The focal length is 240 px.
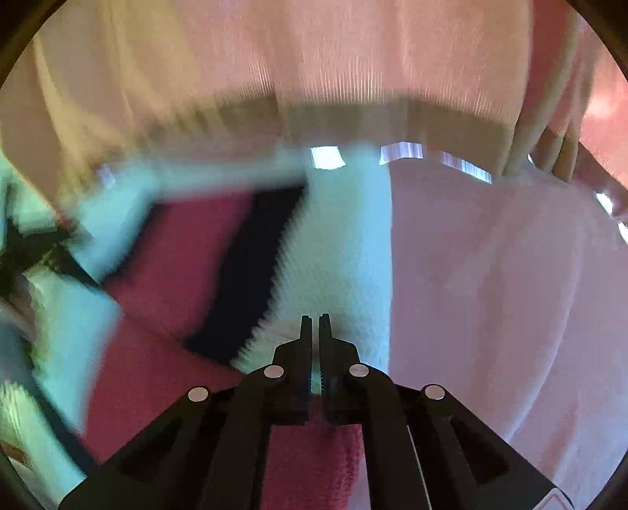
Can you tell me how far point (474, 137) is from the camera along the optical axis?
21.8 cm

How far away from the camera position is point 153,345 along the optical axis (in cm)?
14.9

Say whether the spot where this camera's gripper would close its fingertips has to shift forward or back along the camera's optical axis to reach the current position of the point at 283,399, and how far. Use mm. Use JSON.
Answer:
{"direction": "back", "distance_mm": 60}

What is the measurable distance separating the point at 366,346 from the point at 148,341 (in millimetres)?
161

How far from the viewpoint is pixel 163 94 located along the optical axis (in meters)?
0.242

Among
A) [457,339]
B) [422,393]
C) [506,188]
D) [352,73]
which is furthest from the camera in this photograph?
[506,188]

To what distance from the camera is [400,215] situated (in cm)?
22.4

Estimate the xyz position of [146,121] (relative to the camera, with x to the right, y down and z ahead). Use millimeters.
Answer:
(-277, -236, 280)

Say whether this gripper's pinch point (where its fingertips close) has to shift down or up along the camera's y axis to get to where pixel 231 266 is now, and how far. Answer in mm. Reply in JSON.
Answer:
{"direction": "up", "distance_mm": 35}

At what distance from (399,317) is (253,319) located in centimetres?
9.9

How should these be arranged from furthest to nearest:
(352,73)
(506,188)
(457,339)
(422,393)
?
(506,188), (352,73), (457,339), (422,393)

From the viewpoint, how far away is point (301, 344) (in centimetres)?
10.0

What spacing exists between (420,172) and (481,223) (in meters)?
0.097

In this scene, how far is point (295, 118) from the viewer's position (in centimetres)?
24.2

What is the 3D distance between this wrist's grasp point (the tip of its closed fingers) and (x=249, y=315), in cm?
5.0

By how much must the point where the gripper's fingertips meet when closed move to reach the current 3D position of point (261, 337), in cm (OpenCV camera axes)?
(-3.3, 0.9, 1.4)

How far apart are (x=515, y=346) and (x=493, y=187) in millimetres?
202

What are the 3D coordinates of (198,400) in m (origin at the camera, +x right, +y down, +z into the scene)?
(-0.037, 0.044, 0.063)

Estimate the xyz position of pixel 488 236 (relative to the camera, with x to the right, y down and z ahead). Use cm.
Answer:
(17.4, -2.7, 19.5)

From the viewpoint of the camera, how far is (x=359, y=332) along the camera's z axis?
130 mm

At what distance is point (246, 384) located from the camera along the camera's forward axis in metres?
0.072

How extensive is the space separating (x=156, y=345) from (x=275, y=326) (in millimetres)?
99

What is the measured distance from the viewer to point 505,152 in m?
0.216

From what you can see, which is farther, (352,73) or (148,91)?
(148,91)

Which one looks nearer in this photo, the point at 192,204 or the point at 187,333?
the point at 187,333

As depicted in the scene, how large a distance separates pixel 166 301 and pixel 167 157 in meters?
0.318

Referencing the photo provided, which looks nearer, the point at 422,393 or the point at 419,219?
the point at 422,393
